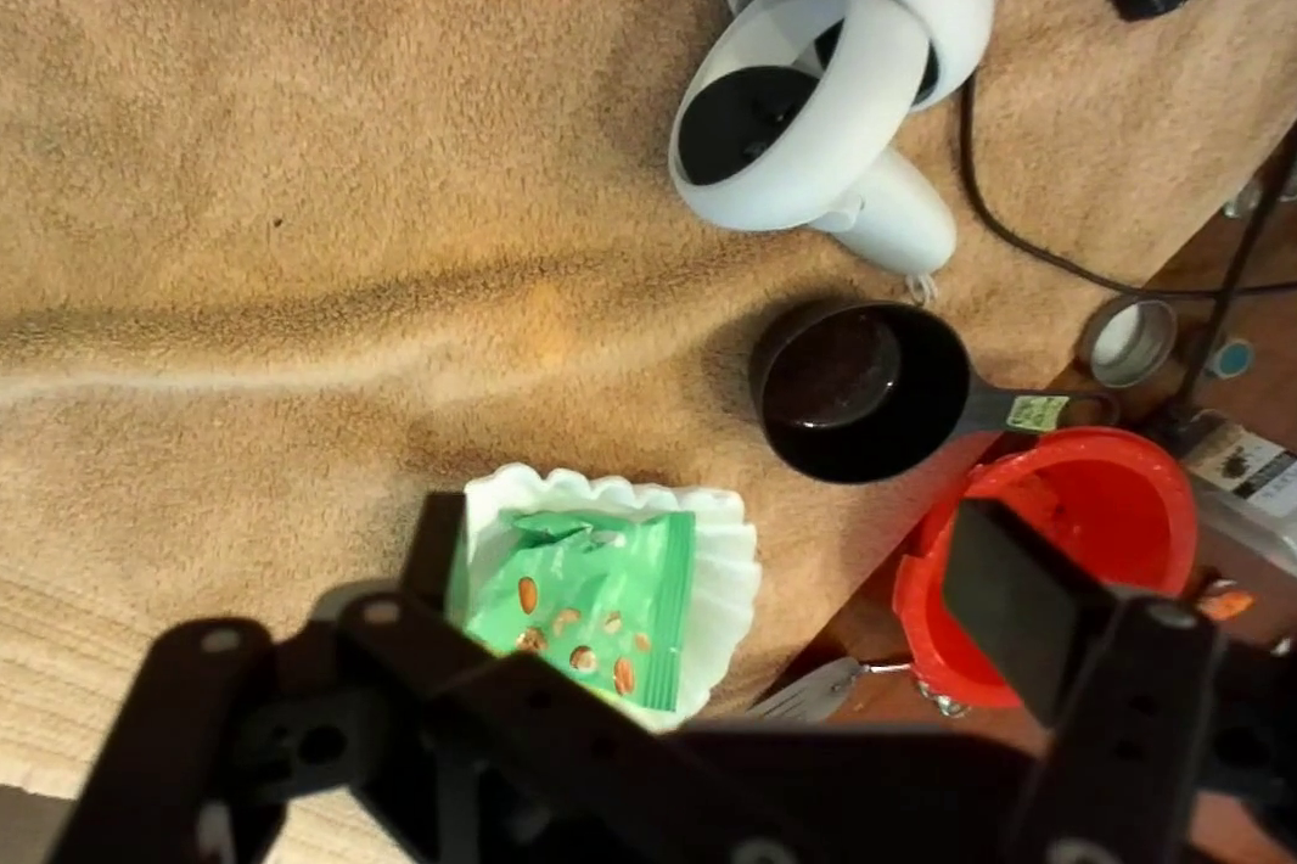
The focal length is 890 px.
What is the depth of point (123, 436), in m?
0.371
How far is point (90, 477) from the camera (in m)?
0.376
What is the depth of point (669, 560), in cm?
39.2
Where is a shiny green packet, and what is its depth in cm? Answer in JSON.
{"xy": [587, 592], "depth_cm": 37.0}
